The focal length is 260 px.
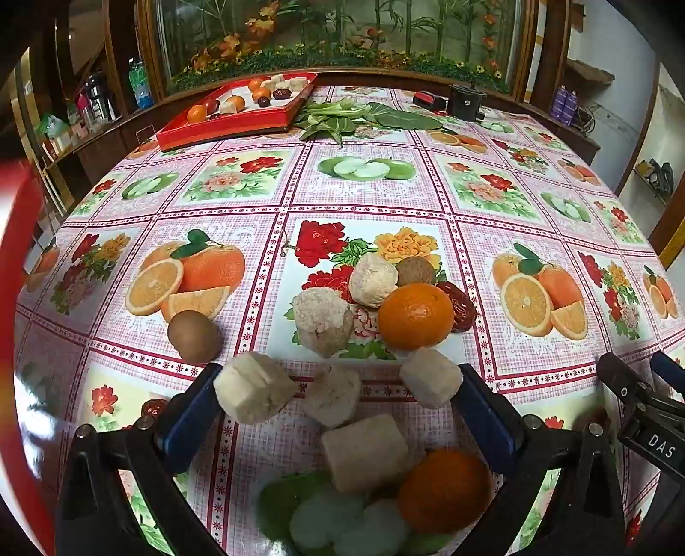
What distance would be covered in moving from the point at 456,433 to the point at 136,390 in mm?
159

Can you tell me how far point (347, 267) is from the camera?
0.493ft

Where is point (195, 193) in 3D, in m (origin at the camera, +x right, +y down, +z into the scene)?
(-0.130, -0.087, 0.202)

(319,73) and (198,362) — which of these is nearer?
(198,362)

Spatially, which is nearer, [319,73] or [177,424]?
[177,424]

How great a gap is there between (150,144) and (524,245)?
0.514m

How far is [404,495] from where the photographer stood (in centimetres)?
7.0

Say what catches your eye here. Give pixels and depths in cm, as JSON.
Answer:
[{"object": "orange", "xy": [445, 492], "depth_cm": 6.1}, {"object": "red tray", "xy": [223, 125], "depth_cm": 26.1}, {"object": "brown kiwi", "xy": [195, 336], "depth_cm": 10.5}, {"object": "pale cube", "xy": [364, 453], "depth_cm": 7.4}, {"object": "red date", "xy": [463, 305], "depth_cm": 11.9}]

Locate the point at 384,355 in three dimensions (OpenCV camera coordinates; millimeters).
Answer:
(21, 31, 119)

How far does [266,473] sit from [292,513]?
21 millimetres

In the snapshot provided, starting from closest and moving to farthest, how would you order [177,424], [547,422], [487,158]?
1. [177,424]
2. [547,422]
3. [487,158]

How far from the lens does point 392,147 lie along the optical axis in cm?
24.7

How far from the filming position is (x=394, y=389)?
0.109m

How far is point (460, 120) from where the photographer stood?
1.153 feet

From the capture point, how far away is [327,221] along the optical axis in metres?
0.174

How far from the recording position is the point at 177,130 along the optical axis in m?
0.254

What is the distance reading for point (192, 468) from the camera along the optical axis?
8.3cm

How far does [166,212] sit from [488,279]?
0.837 ft
